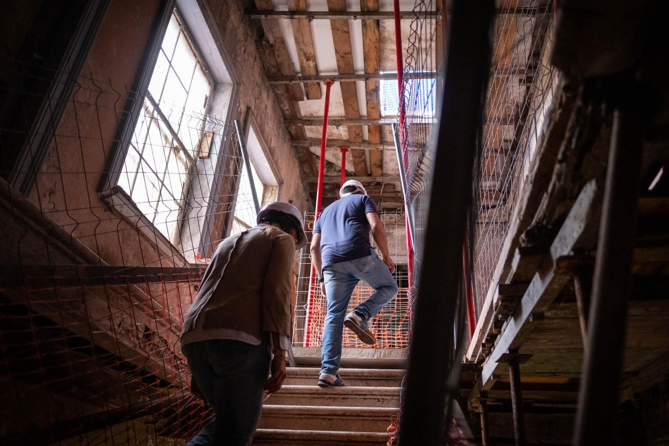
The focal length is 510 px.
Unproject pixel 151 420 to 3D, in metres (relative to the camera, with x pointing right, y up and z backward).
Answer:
(-1.03, -1.11, -2.88)

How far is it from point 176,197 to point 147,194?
583mm

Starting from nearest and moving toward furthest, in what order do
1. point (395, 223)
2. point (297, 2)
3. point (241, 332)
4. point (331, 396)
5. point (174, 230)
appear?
point (241, 332) → point (331, 396) → point (174, 230) → point (297, 2) → point (395, 223)

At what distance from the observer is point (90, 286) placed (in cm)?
216

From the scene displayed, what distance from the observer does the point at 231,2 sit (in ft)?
19.1

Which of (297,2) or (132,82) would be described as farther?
(297,2)

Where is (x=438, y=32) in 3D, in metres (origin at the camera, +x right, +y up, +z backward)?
(1.34, 2.44, -6.42)

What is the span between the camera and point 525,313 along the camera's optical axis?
1.74 meters

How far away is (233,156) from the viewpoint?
17.3 ft

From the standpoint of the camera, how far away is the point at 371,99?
7597mm

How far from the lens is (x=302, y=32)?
655cm

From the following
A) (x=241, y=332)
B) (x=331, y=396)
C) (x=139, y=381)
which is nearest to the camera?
(x=241, y=332)

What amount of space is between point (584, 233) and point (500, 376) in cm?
164

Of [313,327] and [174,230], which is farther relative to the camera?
[313,327]

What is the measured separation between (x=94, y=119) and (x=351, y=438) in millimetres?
2407

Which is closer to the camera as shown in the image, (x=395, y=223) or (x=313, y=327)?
(x=313, y=327)

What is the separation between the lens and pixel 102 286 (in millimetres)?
2288

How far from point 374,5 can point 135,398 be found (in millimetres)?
5099

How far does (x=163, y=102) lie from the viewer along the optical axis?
409 centimetres

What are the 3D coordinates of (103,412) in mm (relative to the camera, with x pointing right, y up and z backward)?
(-963, -794, -2147)

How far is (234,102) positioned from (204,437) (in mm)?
4367

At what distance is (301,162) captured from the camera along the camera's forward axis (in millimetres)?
9267

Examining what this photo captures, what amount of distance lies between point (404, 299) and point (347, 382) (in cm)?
489
